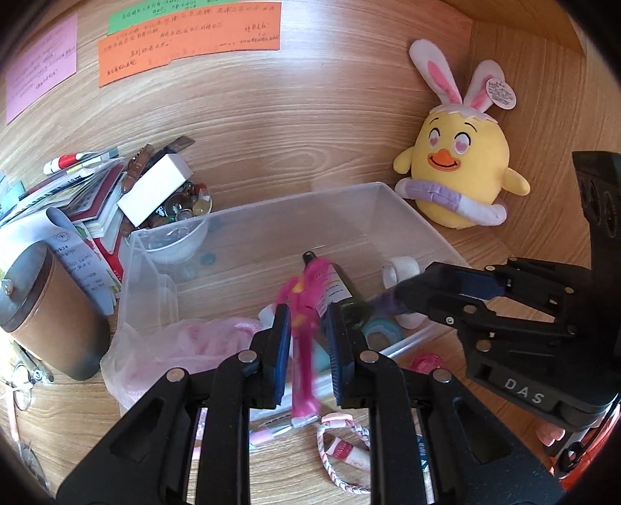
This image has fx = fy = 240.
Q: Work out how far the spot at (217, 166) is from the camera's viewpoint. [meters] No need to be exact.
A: 0.26
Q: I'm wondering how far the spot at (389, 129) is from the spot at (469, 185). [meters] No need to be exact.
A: 0.15
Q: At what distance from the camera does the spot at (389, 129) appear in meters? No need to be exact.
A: 0.31
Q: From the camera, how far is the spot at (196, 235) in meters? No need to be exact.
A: 0.20
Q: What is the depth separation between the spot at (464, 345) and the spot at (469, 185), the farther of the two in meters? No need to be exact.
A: 0.15
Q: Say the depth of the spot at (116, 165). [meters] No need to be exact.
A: 0.17
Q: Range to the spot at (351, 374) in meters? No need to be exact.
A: 0.07
